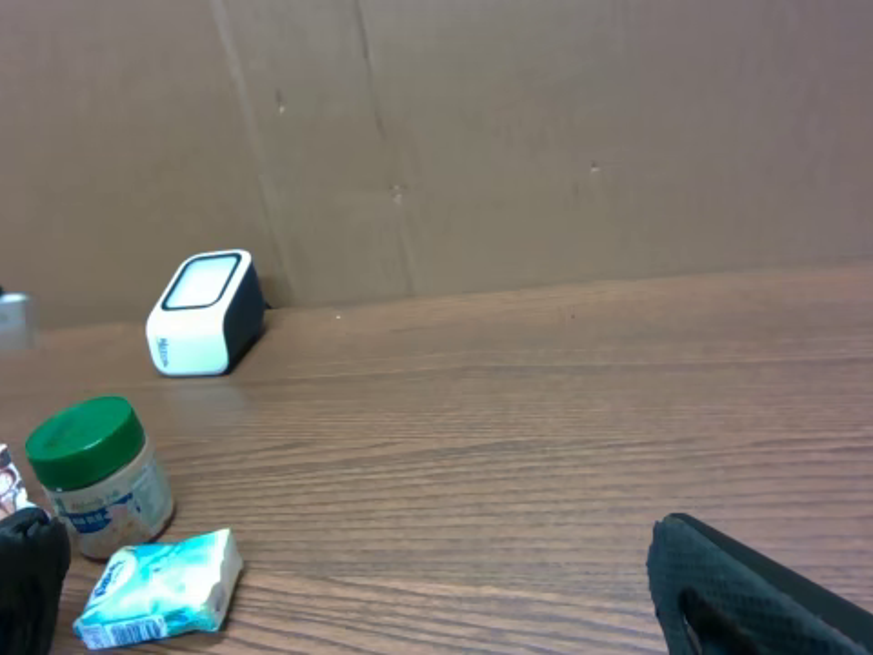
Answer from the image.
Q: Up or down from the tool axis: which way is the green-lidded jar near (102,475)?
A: down
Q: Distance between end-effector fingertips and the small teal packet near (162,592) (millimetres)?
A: about 254 mm
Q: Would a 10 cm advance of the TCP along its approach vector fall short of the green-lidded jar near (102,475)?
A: yep
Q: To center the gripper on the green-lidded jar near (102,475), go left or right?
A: left
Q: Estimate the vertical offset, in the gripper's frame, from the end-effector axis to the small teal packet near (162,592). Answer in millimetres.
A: 179 mm down
